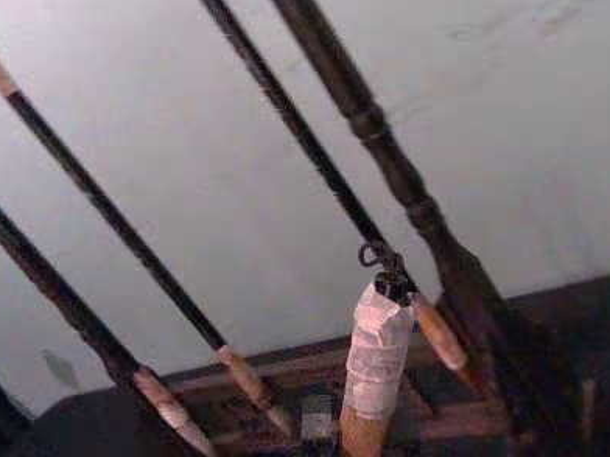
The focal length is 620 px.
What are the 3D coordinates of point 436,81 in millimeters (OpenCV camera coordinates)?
(80, -90, 370)

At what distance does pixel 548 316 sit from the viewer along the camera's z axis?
0.396m

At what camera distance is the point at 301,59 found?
1.320 feet

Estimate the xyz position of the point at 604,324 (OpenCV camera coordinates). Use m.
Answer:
(0.178, 0.057, 0.357)

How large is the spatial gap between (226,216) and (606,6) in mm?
327

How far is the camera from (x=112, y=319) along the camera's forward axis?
71.1 cm

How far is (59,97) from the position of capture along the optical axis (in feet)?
1.715

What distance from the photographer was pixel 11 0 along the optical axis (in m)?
0.480

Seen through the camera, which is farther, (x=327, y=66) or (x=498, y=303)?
(x=498, y=303)

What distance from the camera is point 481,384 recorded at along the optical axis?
0.246 meters

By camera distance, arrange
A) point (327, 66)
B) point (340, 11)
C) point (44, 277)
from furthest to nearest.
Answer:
point (340, 11), point (44, 277), point (327, 66)

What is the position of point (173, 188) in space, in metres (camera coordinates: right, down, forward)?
(-0.112, -0.034, 0.531)

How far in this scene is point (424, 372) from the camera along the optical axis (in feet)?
0.939

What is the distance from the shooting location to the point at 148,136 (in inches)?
19.91

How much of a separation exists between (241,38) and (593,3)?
20.6 cm

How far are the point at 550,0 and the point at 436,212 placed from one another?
6.58 inches

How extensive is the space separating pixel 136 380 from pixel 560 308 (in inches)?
10.66

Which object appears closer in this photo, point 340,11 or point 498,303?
point 498,303

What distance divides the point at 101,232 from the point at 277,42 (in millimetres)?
310

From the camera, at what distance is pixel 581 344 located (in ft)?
1.167

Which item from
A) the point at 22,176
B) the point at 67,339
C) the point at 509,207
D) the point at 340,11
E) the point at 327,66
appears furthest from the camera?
the point at 67,339

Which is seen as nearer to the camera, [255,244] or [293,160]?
[293,160]

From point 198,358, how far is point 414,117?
40.4 cm
